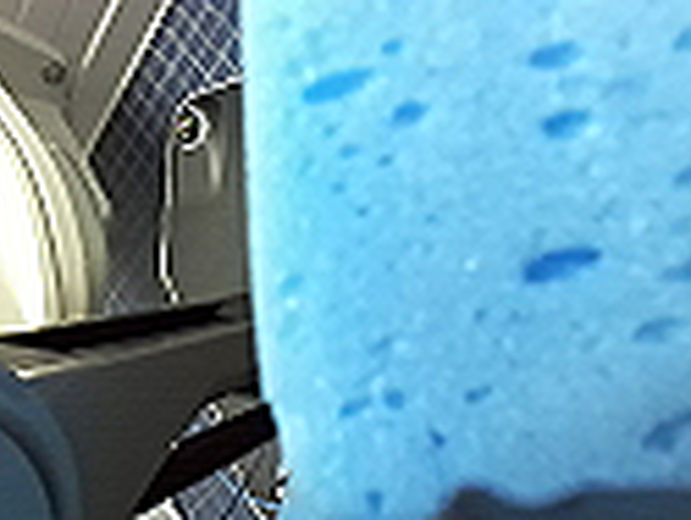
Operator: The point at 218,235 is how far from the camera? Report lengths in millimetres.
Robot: 603 millimetres
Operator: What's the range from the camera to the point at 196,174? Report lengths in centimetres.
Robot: 63.9 centimetres
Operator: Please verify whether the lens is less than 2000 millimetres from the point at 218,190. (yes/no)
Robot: yes
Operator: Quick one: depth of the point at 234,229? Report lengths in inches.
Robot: 23.2 inches
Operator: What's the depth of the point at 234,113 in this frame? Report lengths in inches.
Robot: 24.1 inches
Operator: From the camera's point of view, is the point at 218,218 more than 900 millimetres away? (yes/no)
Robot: no
